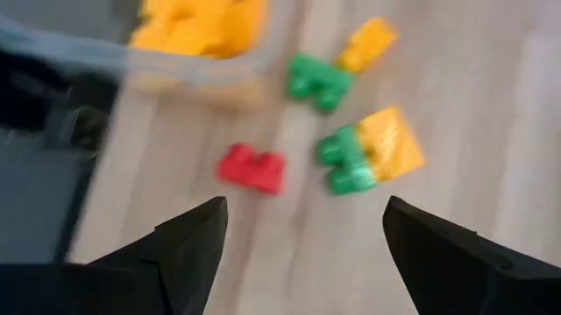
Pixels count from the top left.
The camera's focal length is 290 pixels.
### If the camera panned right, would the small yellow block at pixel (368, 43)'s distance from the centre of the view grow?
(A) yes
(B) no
(B) no

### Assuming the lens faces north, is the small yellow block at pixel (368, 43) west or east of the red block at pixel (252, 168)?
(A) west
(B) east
(B) east

